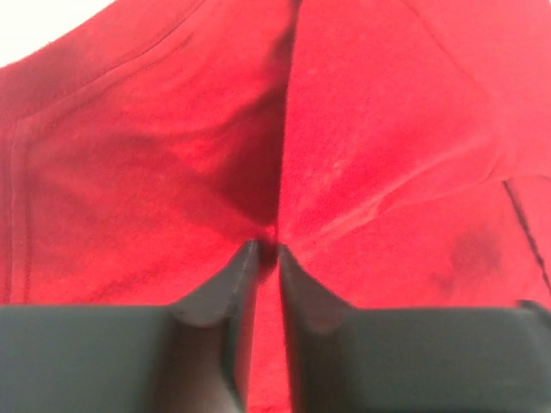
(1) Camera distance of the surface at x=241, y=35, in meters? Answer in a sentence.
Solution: The surface at x=241, y=35 appears at a camera distance of 0.151 meters.
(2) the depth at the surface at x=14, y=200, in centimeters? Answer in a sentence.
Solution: From where the picture was taken, the surface at x=14, y=200 is about 14.6 centimeters away.
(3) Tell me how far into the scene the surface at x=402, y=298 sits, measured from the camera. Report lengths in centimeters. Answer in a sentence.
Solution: From where the picture was taken, the surface at x=402, y=298 is about 29.4 centimeters away.
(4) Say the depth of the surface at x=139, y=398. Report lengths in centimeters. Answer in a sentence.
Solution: Measured from the camera, the surface at x=139, y=398 is 2.8 centimeters away.
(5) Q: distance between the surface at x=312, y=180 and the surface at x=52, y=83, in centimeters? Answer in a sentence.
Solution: The distance of the surface at x=312, y=180 from the surface at x=52, y=83 is about 13.3 centimeters.
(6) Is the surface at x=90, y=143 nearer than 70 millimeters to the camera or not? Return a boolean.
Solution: False
